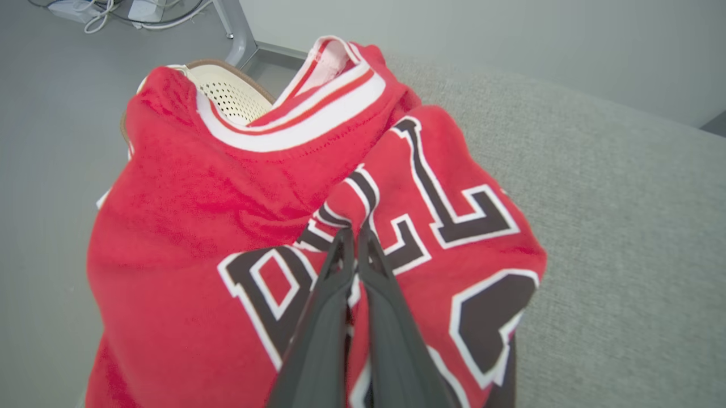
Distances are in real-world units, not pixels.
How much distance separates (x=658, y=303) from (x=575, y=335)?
0.178 ft

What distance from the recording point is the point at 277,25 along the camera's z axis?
1.979ft

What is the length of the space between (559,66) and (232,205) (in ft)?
1.853

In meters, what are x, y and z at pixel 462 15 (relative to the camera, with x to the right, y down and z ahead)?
(0.164, -0.333, 0.450)

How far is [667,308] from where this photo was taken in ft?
0.457

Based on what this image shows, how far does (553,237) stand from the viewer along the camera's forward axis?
158 millimetres

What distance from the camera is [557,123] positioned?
0.200 metres

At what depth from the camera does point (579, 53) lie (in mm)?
429

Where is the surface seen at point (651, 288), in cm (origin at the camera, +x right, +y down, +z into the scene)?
(15.7, 4.0, 14.4)

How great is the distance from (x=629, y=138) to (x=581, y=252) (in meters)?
0.114

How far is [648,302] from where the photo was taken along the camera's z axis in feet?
0.462

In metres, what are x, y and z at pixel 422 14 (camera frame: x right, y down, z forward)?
(0.102, -0.351, 0.473)

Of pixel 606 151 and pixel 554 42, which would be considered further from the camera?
pixel 554 42

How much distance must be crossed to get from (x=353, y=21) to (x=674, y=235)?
1.901 ft

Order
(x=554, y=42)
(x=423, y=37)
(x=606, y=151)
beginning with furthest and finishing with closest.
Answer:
(x=423, y=37) → (x=554, y=42) → (x=606, y=151)

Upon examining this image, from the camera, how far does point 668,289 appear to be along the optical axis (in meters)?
0.144

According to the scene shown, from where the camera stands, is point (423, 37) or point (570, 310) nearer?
point (570, 310)

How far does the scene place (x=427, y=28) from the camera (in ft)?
1.610

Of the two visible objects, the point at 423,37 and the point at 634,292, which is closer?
the point at 634,292

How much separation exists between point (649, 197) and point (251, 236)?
24.6cm

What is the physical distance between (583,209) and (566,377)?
0.098 metres

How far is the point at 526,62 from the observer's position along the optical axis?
1.554ft

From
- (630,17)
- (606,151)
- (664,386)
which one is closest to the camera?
(664,386)
